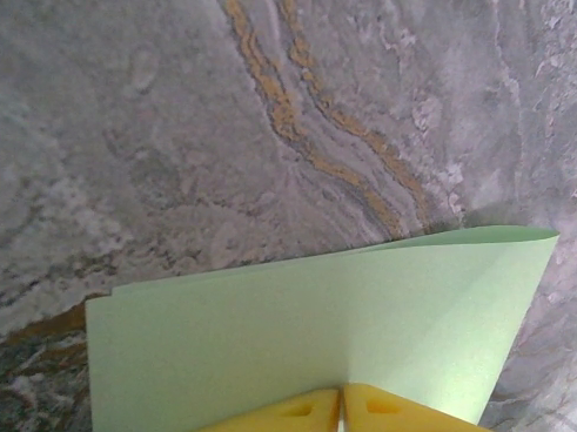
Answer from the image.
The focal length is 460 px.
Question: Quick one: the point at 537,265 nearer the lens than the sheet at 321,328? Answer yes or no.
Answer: no

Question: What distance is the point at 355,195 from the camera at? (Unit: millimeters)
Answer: The depth is 73 millimeters.

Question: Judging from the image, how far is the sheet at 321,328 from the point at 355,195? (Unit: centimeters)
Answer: Roughly 2 centimeters in a straight line.

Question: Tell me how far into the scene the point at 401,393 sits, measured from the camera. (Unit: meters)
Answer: Somewhere near 0.10 meters.

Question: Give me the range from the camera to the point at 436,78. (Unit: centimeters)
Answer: It's 7 centimeters away.

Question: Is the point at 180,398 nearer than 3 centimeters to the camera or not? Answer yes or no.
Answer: no

